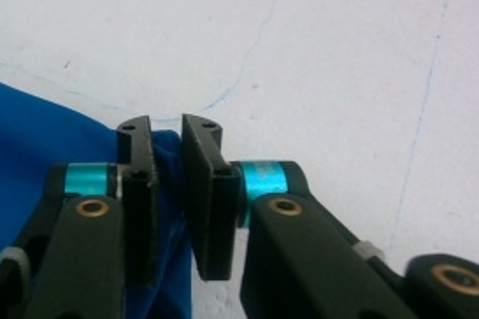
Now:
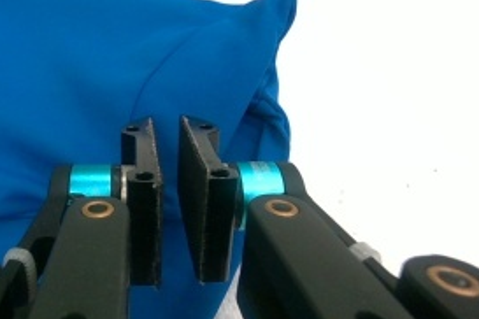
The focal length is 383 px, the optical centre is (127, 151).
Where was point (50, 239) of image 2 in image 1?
on the gripper
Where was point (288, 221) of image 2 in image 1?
on the gripper
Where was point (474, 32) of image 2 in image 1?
[408, 209]
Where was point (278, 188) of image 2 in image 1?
on the gripper
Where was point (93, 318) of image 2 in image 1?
on the gripper
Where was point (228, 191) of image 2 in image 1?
on the gripper
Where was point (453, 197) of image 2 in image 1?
out of view
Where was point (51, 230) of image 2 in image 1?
on the gripper
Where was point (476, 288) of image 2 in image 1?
on the gripper
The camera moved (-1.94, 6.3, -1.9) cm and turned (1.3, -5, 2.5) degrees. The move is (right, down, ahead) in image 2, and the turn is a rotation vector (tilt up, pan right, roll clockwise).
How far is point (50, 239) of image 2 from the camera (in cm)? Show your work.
Same point in image 1: it moves with the camera, so can't triangulate
Depth by eye ≈ 7.2 cm
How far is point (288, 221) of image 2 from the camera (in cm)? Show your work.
Same point in image 1: it moves with the camera, so can't triangulate
Depth by eye ≈ 6.8 cm
